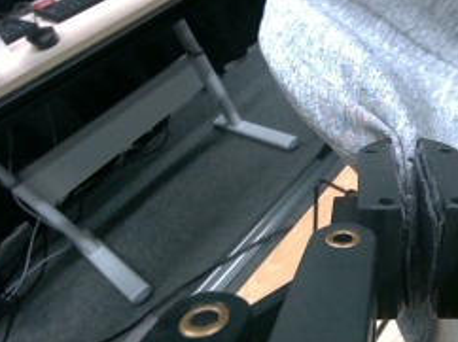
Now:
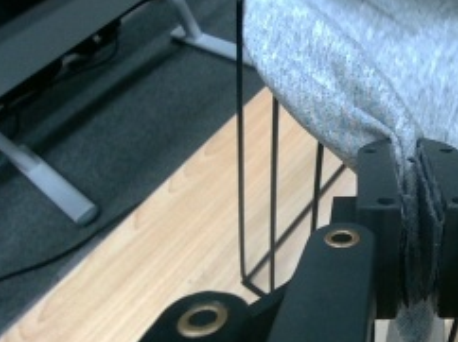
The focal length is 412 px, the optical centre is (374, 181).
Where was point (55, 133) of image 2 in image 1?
[113, 217]
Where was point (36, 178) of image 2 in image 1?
[97, 261]
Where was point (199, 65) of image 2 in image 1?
[239, 149]
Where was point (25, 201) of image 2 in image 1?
[86, 282]
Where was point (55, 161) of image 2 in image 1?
[113, 243]
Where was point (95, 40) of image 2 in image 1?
[149, 132]
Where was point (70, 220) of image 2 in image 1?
[127, 299]
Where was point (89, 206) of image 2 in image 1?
[144, 286]
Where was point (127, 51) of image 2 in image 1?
[176, 139]
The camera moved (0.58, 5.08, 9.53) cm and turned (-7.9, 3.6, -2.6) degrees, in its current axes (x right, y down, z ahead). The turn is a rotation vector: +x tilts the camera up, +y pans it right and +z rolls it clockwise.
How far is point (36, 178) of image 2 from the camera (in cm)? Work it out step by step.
Same point in image 1: (97, 261)
Lens distortion: small
Corrected for the turn = (97, 261) rotated by (7.9, -3.6, 2.6) degrees = (60, 192)
Disparity in x = 60 - 36 = 24 px
Pixels from centre = 60 - 374 = -314 px
Depth = (focal length × move right - pixels from centre × move ahead) / disparity = (412 × 0.58 - (-314) × 9.53) / 24 = (238.96 - (-2992.42)) / 24 = 3231.38 / 24 = 134.6 cm
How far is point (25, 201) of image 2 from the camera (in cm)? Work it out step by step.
Same point in image 1: (86, 282)
Lens distortion: too large to triangulate
Estimated depth ≈ 131.1 cm
